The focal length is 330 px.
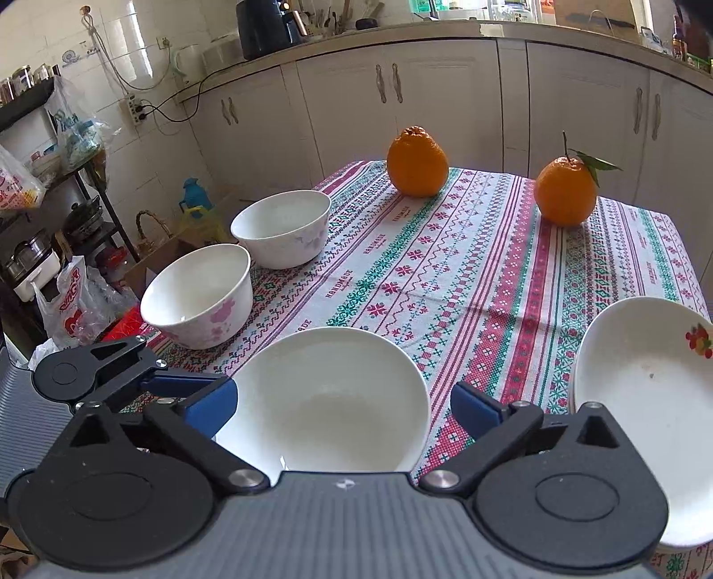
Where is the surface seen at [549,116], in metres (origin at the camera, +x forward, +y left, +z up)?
(0.724, -0.603, 0.555)

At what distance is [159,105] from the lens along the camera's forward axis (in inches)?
52.12

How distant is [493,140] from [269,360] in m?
1.034

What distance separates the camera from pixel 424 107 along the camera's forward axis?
933 mm

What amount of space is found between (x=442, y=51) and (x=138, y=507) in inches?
44.40

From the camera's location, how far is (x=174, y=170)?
1.556 metres

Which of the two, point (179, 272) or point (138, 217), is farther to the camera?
point (138, 217)

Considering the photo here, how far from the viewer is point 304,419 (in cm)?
18.0

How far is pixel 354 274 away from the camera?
0.322 metres

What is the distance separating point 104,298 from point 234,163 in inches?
39.80

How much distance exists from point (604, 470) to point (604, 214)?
0.437 meters

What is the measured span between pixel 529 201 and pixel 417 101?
77.0 centimetres

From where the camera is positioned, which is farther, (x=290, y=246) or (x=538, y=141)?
(x=538, y=141)

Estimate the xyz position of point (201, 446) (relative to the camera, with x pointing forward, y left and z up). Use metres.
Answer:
(0.068, 0.034, -0.033)

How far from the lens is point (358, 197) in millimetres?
450

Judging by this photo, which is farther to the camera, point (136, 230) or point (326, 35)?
point (136, 230)

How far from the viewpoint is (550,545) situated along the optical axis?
3.4 cm

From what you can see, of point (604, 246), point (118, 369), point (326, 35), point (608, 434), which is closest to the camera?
point (608, 434)

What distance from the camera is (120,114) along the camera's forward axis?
3.880 ft

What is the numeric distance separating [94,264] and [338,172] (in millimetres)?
1366

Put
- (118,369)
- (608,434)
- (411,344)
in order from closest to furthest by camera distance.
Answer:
(608,434)
(118,369)
(411,344)

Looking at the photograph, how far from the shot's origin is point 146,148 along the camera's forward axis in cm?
137.6

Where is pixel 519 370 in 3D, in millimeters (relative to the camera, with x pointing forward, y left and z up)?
(211, -125, -46)
